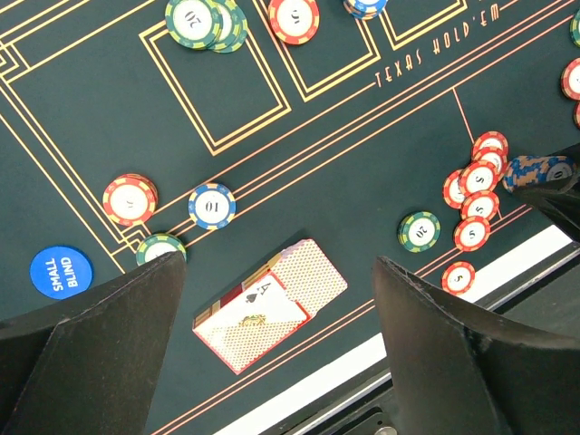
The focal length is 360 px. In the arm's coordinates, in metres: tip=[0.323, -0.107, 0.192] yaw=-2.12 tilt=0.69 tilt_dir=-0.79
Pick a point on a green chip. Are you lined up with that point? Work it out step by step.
Green chip: at (420, 228)
Going straight down, the gripper lands at: (247, 197)
Offset right in the picture ~ 0.165 m
Offset up in the picture ~ -0.032 m
Picture right, in the arm's axes = (cos(yaw), sin(yaw)) = (cos(-2.12), sin(-2.12)) = (-0.522, -0.853)
Picture up, in the arm's axes = (-sin(yaw), cos(yaw)) = (0.853, -0.522)
Move = offset right * picture right + offset up * picture up = 0.165 * (-0.522, -0.853) + (-0.032) * (0.853, -0.522) = (-0.113, -0.124) m
Target = tip + move = (0.323, -0.107) + (-0.113, -0.124) = (0.210, -0.231) m
Distance to move = sqrt((-0.113)**2 + (-0.124)**2) = 0.168 m
Lined up (within 0.02 m)? 0.168 >= 0.02, so no
